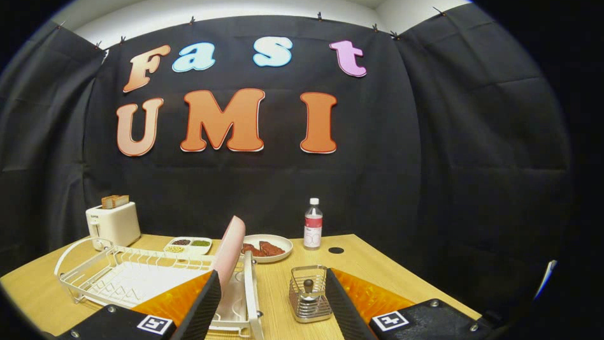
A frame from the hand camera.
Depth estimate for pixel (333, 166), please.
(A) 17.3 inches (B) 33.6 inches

(B) 33.6 inches

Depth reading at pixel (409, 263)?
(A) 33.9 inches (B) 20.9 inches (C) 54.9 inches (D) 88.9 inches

(A) 33.9 inches

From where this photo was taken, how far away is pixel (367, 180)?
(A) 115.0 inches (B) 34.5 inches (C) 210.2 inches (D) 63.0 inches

(B) 34.5 inches

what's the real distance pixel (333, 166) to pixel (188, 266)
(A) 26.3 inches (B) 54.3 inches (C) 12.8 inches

(A) 26.3 inches

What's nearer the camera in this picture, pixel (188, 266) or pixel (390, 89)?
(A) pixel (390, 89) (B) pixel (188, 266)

(B) pixel (188, 266)

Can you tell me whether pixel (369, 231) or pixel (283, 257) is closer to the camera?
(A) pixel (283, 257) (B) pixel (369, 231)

(A) pixel (283, 257)

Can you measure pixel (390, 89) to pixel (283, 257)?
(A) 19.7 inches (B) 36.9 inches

(B) 36.9 inches

